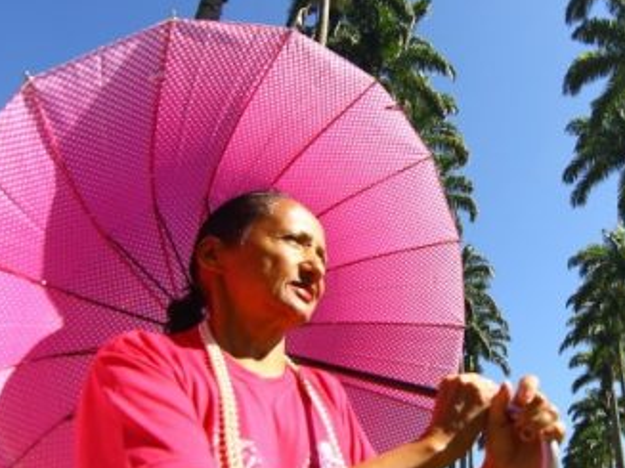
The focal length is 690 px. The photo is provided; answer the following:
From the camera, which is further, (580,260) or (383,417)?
(580,260)

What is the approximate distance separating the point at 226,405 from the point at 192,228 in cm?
65

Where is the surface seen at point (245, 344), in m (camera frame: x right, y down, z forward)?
(-0.13, 0.24, 1.53)

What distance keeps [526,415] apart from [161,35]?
1150mm

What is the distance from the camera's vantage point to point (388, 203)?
1.92 metres

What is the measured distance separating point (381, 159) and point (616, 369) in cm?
3924

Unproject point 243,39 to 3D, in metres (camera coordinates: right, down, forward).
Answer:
(-0.15, -0.45, 1.71)

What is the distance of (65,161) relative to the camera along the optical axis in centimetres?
167

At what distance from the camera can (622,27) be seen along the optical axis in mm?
20971

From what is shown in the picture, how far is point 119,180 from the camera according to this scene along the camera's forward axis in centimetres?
173

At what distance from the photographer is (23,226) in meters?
1.63

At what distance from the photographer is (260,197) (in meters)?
1.61

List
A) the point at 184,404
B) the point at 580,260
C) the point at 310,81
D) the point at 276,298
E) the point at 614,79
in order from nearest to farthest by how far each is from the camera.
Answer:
the point at 184,404, the point at 276,298, the point at 310,81, the point at 614,79, the point at 580,260

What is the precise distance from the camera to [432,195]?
1980 millimetres

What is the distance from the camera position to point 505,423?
49.2 inches

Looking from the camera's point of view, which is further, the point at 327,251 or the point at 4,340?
the point at 327,251

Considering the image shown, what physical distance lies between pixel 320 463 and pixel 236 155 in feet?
2.60

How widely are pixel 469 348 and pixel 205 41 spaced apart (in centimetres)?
3070

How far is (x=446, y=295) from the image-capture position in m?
1.99

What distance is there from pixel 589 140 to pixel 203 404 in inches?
1087

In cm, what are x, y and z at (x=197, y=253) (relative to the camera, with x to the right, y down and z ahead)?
(-24, 4, 162)

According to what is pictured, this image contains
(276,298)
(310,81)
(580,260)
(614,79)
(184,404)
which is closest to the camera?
(184,404)

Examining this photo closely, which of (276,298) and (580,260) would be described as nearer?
(276,298)
